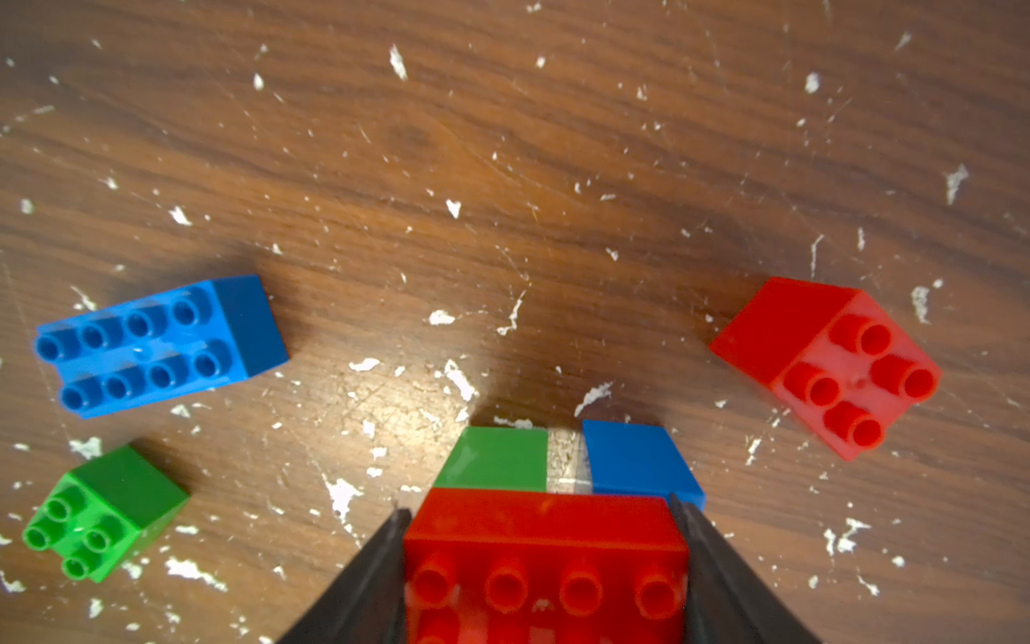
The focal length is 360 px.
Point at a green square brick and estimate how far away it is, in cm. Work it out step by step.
Location: (499, 457)
Edges: (448, 457), (546, 460)
Apparent size = √((546 − 448)² + (460 − 457)²) = 98 px
Real size ≈ 3.0 cm
Depth = focal length × real size ÷ apparent size = 360 × 3.0 ÷ 98 = 11.0 cm
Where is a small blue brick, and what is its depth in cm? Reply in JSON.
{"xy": [177, 343], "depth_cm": 11.6}
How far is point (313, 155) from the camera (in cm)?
12.2
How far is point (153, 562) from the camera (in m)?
0.156
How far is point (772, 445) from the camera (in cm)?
13.6
